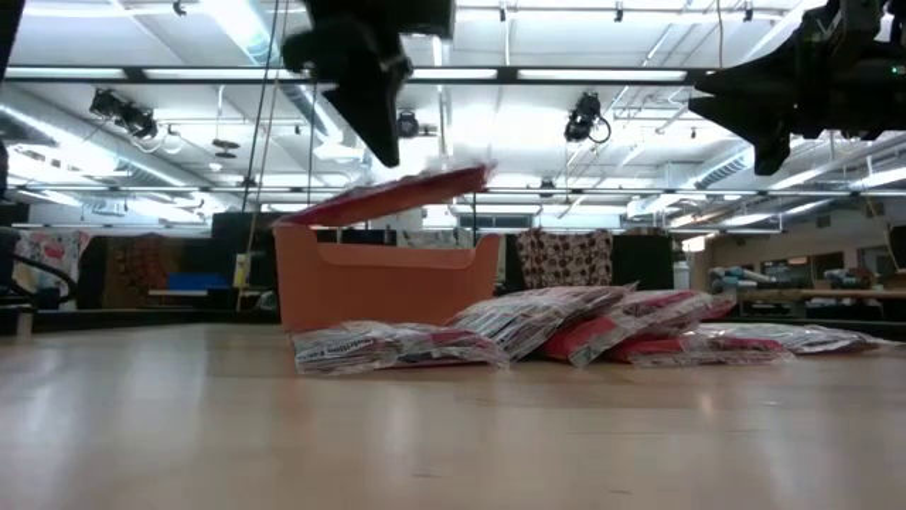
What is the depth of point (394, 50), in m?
0.41
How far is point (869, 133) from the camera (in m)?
0.38
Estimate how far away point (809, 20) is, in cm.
40.1
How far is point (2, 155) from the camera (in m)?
0.39
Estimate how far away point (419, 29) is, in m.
0.36
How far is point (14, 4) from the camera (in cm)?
39.1
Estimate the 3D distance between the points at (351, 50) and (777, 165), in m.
0.41
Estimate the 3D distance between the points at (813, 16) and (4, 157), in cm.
69.9
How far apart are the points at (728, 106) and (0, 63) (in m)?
0.64
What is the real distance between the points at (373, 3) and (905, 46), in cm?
43.7
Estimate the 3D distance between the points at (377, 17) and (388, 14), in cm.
1.0
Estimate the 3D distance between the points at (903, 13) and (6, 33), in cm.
75.2
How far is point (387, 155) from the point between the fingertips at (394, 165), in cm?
1.2
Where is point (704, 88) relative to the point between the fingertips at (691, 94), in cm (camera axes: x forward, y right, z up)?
-2.2, 0.0, -0.3
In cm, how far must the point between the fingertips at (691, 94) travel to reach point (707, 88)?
2.3
